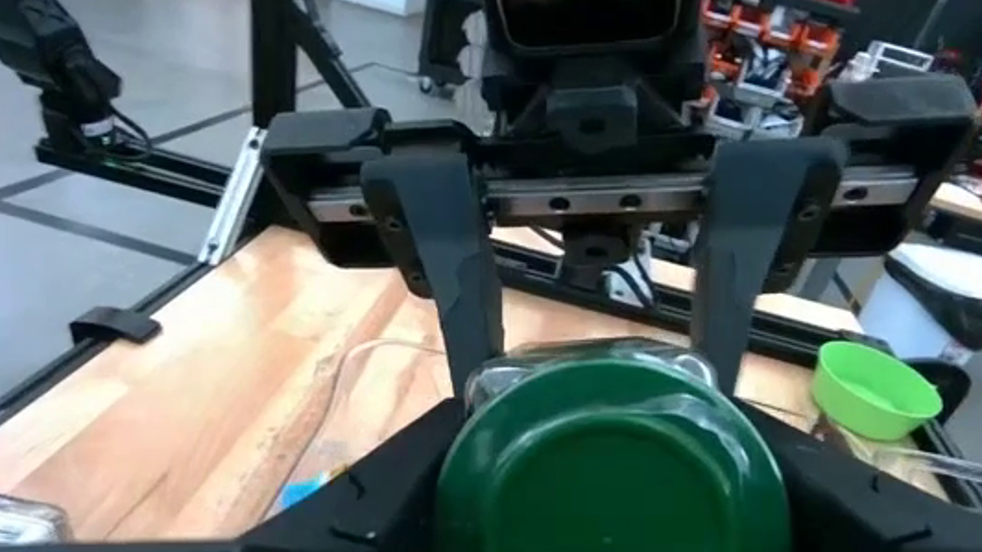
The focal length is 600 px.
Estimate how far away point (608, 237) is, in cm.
18.6
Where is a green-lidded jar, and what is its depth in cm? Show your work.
Position in the image: (613, 506)
Edge pixels: (438, 493), (783, 493)
Span in the image = 783 - 438 = 345 px
Real span: about 4.2 cm
Depth = focal length * real span / span in the image = 600 * 4.2 / 345 = 7.3 cm
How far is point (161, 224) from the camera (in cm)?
217.5
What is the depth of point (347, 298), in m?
0.590
